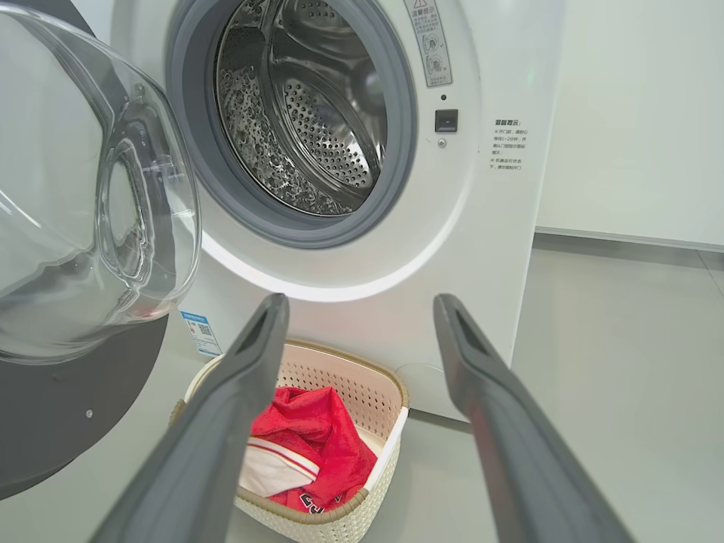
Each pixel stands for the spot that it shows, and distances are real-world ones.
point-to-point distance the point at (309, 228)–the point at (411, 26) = 25.9 centimetres
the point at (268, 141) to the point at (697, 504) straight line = 92.9 centimetres
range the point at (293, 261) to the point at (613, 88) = 77.4 centimetres
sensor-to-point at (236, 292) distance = 58.7 centimetres
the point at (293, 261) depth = 53.4 centimetres
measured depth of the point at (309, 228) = 51.4 centimetres
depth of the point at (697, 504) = 45.4 centimetres
